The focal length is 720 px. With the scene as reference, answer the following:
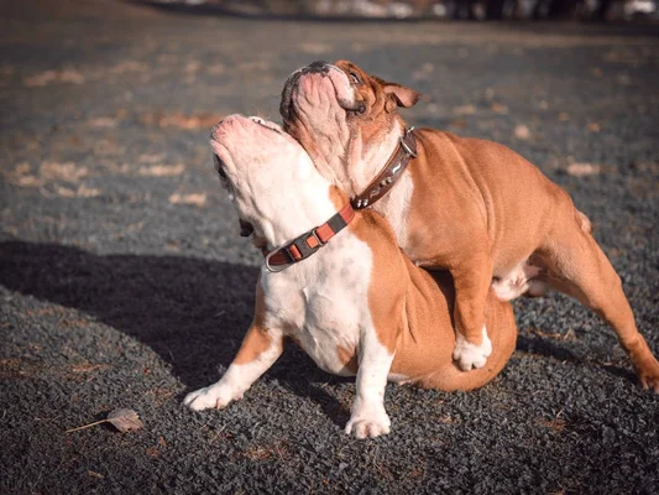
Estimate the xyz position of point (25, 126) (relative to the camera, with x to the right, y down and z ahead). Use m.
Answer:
(-5.37, -2.13, 12.84)

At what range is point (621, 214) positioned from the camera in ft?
24.3

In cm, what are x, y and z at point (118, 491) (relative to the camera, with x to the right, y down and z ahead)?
(-86, 100, 296)

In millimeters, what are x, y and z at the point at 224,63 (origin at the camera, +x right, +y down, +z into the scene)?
(-3458, -6043, 23862)

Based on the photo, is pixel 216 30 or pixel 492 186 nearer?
pixel 492 186

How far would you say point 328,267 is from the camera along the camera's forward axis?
325 cm

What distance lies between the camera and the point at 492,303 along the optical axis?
402 cm

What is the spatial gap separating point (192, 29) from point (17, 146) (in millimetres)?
32276

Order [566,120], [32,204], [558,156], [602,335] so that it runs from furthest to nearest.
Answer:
[566,120], [558,156], [32,204], [602,335]

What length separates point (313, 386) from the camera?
3946 mm

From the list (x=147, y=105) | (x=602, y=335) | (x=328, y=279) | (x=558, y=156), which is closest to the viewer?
(x=328, y=279)

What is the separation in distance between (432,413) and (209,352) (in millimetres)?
1505

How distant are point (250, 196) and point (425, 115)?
10.9 metres

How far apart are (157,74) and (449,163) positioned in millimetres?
18109

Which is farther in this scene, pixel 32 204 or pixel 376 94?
pixel 32 204

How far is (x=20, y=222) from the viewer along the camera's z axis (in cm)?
724

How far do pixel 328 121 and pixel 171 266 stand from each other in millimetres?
2915

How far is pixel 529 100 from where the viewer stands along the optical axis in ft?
51.4

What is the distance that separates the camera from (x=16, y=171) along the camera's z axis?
9.40 meters

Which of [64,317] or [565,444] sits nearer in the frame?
[565,444]

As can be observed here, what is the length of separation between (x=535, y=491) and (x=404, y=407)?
2.78 ft

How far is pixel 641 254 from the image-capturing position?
20.4 ft

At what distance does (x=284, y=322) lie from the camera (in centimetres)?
342
